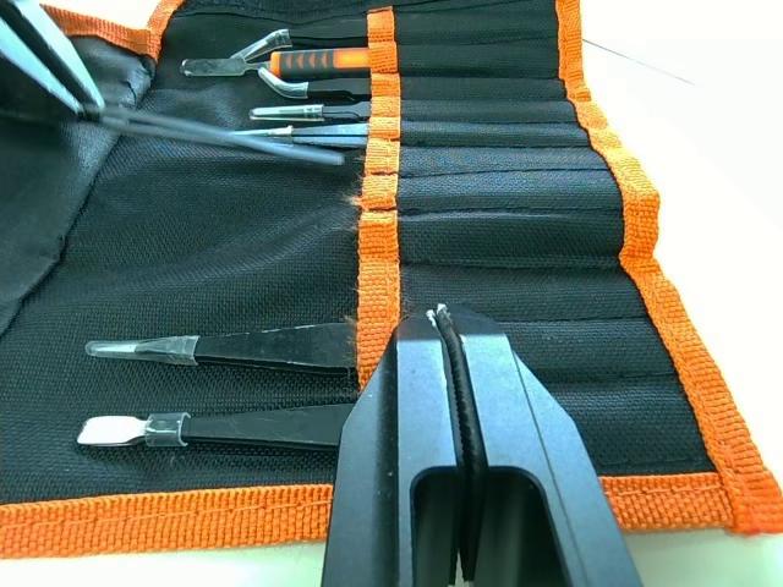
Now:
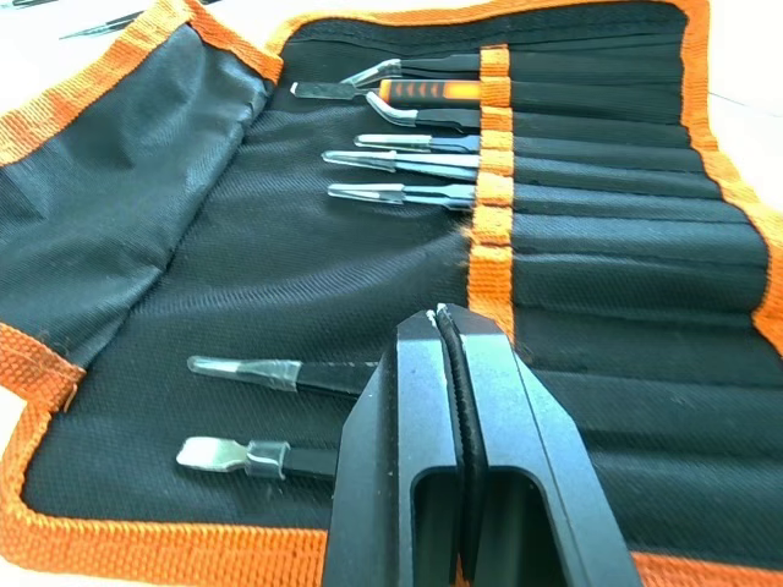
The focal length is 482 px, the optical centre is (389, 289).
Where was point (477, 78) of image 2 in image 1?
[366, 45]
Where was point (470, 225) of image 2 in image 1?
[359, 194]
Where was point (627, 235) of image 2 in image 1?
[501, 188]
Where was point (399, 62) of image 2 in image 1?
[287, 32]
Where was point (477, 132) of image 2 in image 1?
[368, 99]
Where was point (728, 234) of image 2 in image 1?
[590, 181]
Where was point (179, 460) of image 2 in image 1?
[80, 440]
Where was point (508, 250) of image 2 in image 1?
[394, 213]
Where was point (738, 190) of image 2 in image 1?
[604, 136]
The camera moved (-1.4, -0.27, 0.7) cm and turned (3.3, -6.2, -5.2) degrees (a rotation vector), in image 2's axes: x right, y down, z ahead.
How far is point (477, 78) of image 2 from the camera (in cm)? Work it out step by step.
In image 1: (366, 45)
Lens distortion: small
With the camera's turn undone = (366, 45) rotated by (-3.3, 6.2, 5.2) degrees = (439, 80)
Parallax in x = 439 − 477 = -38 px
Pixels from centre = 439 − 389 = 50 px
Depth = (focal length × move right − pixels from centre × move ahead) / parallax = (482 × (-1.4) − 50 × 0.7) / (-38) = (-674.8 − 35) / (-38) = -709.8 / (-38) = 18.7 cm
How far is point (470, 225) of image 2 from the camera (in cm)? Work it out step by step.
In image 1: (359, 194)
Lens distortion: small
With the camera's turn undone = (359, 194) rotated by (-3.3, 6.2, 5.2) degrees = (419, 223)
Parallax in x = 419 − 470 = -51 px
Pixels from centre = 419 − 389 = 30 px
Depth = (focal length × move right − pixels from centre × move ahead) / parallax = (482 × (-1.4) − 30 × 0.7) / (-51) = (-674.8 − 21) / (-51) = -695.8 / (-51) = 13.6 cm
